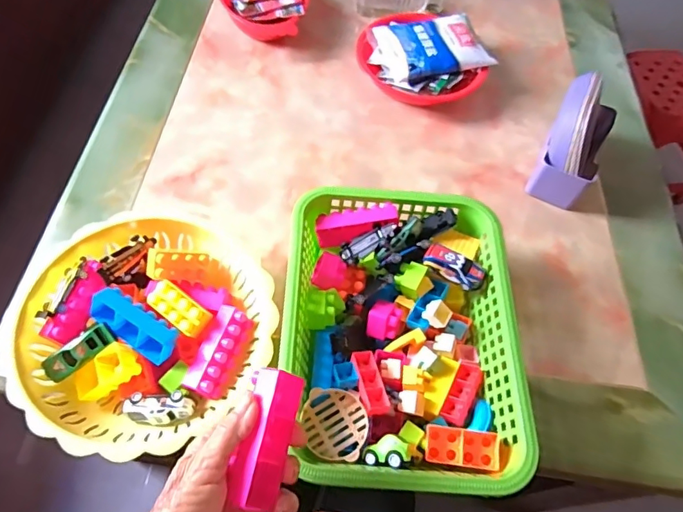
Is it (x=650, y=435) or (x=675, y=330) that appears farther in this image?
(x=675, y=330)

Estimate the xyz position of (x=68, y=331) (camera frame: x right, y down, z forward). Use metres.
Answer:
(-0.266, 0.074, 0.464)

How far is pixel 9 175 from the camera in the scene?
1.057m

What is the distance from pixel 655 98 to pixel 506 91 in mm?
532

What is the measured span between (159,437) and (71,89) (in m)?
1.020

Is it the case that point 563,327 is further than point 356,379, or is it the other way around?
point 563,327

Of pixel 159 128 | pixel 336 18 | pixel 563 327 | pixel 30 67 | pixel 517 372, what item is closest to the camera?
pixel 517 372

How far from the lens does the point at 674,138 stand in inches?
44.52

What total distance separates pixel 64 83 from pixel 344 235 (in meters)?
0.943

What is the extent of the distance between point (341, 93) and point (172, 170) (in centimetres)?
27.5

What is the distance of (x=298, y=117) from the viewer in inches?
28.00

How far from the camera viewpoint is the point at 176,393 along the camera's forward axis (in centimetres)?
44.8

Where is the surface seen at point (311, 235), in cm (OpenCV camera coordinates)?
(-3.5, -2.2, 54.5)

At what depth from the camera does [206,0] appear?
0.824m

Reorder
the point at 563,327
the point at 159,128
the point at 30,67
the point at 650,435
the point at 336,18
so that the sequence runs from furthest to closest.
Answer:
the point at 30,67, the point at 336,18, the point at 159,128, the point at 563,327, the point at 650,435

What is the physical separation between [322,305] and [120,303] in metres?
0.200

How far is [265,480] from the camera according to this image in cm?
33.4

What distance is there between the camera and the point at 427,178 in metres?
0.663

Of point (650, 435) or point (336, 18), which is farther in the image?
point (336, 18)

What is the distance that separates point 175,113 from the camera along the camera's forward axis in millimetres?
687

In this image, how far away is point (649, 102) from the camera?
1116 mm

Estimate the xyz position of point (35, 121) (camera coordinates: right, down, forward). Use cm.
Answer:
(-68.5, -29.9, 106.5)

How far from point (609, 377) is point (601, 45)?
22.69 inches
